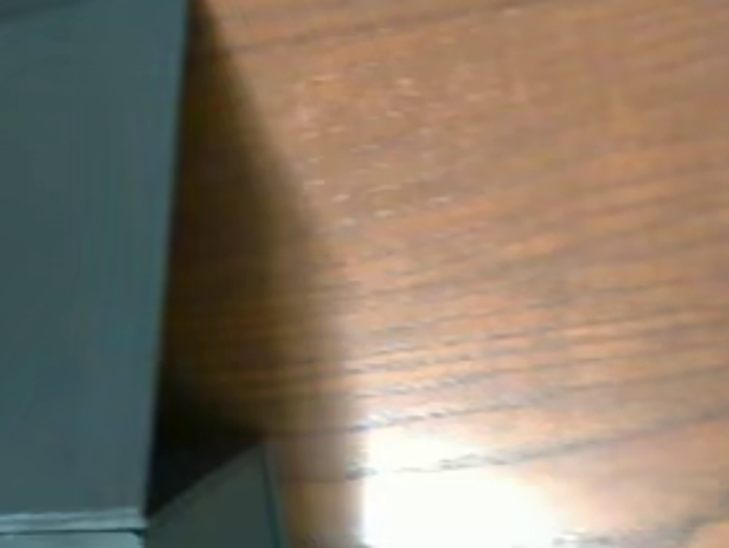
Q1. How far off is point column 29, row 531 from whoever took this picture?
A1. approximately 23.6 centimeters

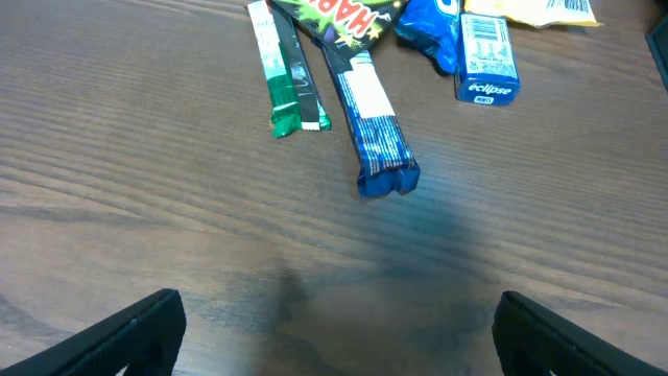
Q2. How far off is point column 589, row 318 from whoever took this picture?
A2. approximately 17.6 centimeters

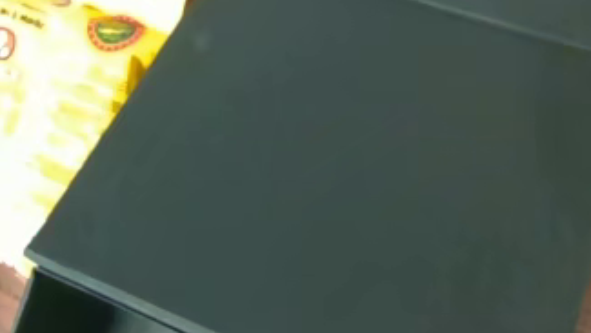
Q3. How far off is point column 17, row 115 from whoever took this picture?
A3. approximately 29.4 centimeters

